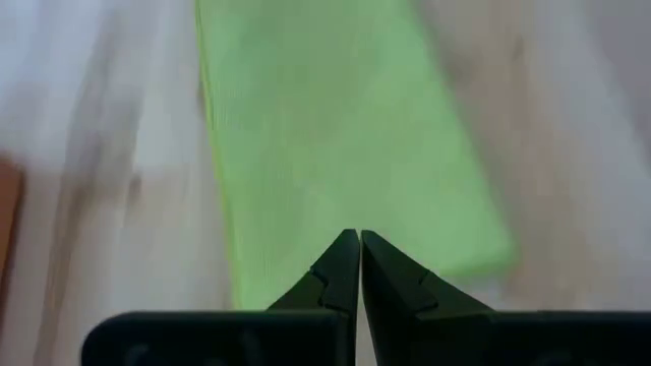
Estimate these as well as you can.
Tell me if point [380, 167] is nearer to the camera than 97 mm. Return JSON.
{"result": false}
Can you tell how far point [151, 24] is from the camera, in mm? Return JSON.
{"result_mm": 284}
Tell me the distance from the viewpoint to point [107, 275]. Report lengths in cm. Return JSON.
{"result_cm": 20.7}
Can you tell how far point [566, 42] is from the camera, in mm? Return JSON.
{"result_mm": 212}
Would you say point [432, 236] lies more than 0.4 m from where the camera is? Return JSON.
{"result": false}
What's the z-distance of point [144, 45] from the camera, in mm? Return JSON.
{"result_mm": 276}
